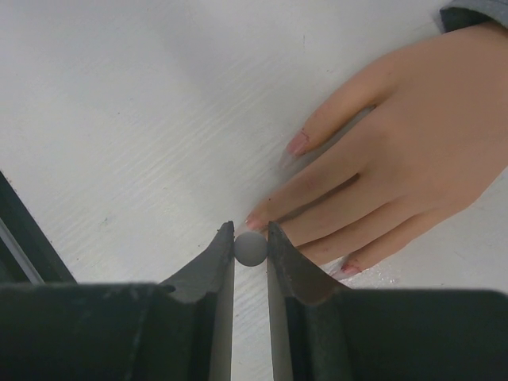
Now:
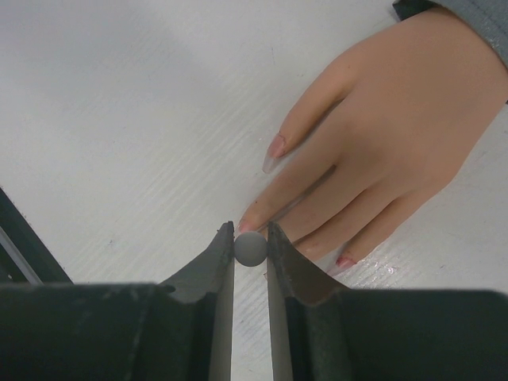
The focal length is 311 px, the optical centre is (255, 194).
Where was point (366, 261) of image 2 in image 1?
[370, 270]
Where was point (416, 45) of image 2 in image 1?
[464, 61]
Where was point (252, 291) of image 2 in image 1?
[251, 287]
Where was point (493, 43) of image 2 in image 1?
out of view
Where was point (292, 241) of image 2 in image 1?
[297, 243]
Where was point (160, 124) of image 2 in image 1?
[173, 101]
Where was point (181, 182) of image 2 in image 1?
[189, 167]
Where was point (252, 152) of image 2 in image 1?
[269, 145]
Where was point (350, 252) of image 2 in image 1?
[357, 260]
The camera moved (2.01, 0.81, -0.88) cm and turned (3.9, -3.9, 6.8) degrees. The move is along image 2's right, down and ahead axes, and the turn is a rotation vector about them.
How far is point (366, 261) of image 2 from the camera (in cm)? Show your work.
Same point in image 1: (370, 270)
Lens distortion: small
Corrected for the turn = (370, 270) rotated by (-3.9, 3.9, -6.8) degrees = (407, 279)
Shift in x = 407 − 366 = 41 px
Pixels from centre = 407 − 255 = 152 px
Depth = (focal length × move right − pixels from centre × move ahead) / shift = (311 × 2.01 − 152 × (-0.88)) / 41 = (625.11 − (-133.76)) / 41 = 758.87 / 41 = 18.5 cm
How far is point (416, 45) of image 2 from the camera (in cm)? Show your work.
Same point in image 1: (464, 61)
Lens distortion: small
Corrected for the turn = (464, 61) rotated by (-3.9, 3.9, -6.8) degrees = (473, 55)
Shift in x = 473 − 416 = 57 px
Pixels from centre = 473 − 255 = 218 px
Depth = (focal length × move right − pixels from centre × move ahead) / shift = (311 × 2.01 − 218 × (-0.88)) / 57 = (625.11 − (-191.84)) / 57 = 816.95 / 57 = 14.3 cm
